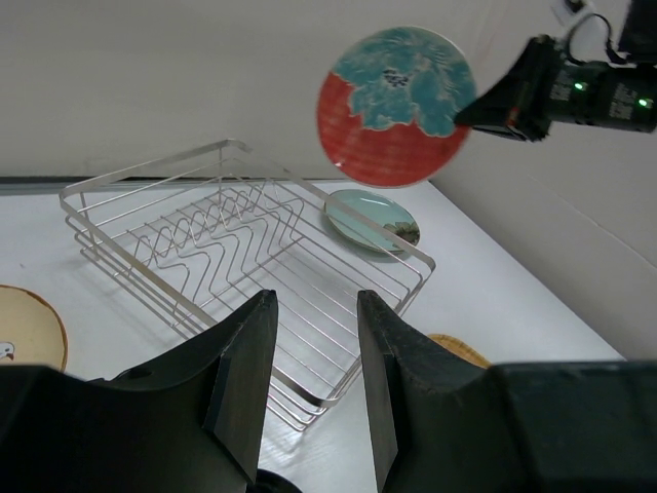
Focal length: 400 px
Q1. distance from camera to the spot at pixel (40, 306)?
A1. About 43.3 centimetres.

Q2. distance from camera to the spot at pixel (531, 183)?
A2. About 88.8 centimetres.

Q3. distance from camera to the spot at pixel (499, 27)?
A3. About 88.6 centimetres.

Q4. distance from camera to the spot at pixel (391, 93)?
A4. About 53.1 centimetres.

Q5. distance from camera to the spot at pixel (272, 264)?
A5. About 64.1 centimetres.

